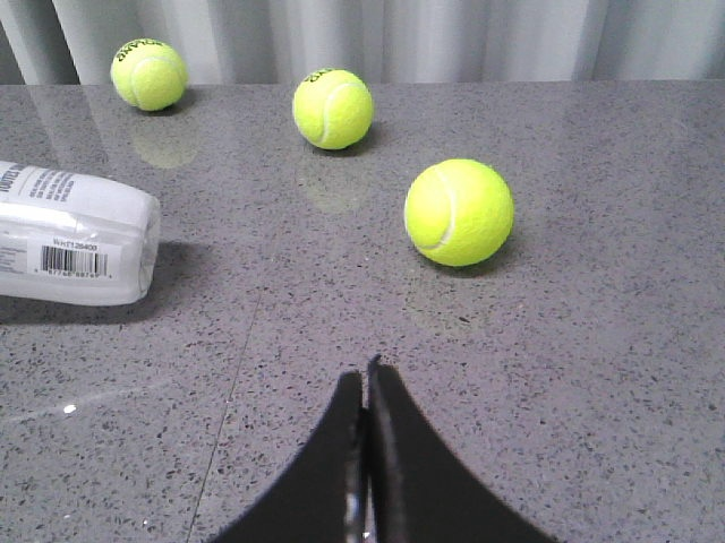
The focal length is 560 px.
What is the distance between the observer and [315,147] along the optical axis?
49.4 cm

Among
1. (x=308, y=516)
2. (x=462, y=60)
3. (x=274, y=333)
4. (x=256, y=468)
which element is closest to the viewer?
(x=308, y=516)

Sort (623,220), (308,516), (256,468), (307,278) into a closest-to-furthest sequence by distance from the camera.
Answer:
(308,516), (256,468), (307,278), (623,220)

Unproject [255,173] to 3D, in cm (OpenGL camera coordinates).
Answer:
(-8.5, 7.0, -46.1)

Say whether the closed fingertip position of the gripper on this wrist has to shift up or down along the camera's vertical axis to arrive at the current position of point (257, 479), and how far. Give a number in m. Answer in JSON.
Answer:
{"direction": "down", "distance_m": 0.066}

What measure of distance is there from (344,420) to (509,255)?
0.30 meters

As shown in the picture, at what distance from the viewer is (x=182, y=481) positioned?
9.79 inches

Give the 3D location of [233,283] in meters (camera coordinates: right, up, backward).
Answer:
(-0.079, -0.016, -0.352)

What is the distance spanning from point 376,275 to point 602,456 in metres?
0.16

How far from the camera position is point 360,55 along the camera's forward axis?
613 millimetres

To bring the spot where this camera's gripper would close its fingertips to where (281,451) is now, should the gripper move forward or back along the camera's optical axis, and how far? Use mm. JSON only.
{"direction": "forward", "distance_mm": 142}

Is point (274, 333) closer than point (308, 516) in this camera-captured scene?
No

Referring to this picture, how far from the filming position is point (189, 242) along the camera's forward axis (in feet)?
1.27

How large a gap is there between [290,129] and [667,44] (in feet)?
1.34

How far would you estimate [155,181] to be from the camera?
0.46 m

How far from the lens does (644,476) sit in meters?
0.25

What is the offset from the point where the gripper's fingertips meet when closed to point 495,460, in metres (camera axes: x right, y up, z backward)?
(0.059, -0.059, -0.137)

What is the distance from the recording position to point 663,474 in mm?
247

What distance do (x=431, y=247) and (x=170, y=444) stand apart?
179mm

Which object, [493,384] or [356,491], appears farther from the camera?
[493,384]

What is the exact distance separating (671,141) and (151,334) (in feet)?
1.47

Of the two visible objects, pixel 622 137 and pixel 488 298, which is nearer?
pixel 488 298

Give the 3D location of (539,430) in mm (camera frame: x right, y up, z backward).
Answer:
(85, -81, -265)

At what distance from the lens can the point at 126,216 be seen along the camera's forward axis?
0.30m

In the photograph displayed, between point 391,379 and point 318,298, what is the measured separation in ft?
0.77

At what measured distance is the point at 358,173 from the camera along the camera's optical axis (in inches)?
17.99

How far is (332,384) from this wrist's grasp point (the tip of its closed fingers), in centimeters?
17.5
